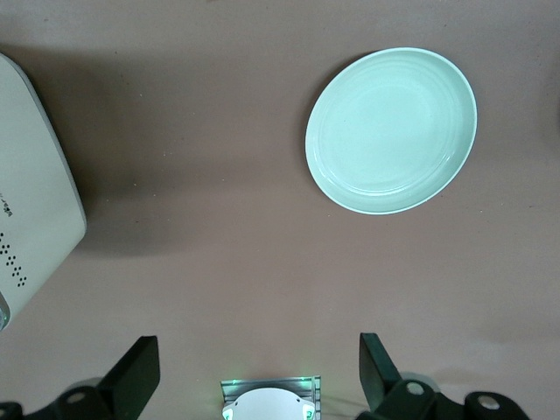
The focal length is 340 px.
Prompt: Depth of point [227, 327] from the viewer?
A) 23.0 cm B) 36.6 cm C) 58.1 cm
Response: C

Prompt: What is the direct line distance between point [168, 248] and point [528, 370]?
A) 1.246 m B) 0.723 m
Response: B

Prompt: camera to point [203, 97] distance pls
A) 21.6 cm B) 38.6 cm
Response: B

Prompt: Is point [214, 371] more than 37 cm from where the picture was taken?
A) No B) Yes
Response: B

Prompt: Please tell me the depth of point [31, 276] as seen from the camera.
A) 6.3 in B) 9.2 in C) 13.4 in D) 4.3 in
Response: C

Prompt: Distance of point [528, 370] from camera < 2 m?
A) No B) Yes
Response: B

